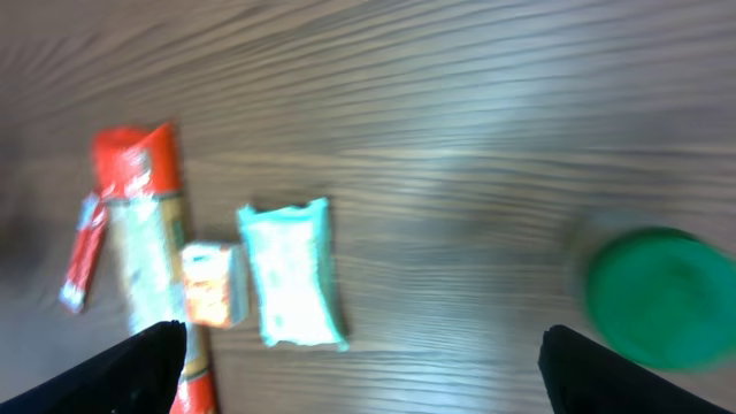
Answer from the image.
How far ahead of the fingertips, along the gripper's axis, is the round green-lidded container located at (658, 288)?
The round green-lidded container is 69 mm ahead.
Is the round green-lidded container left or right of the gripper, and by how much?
From here, 136 mm right.
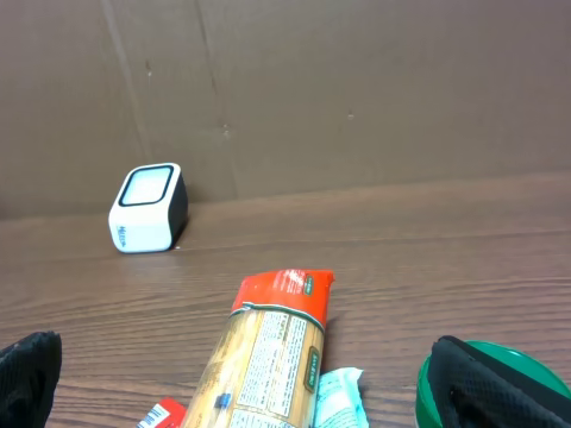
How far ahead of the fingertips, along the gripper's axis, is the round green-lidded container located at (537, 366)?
The round green-lidded container is 65 mm ahead.
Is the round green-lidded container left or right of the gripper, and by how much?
From here, 139 mm right.
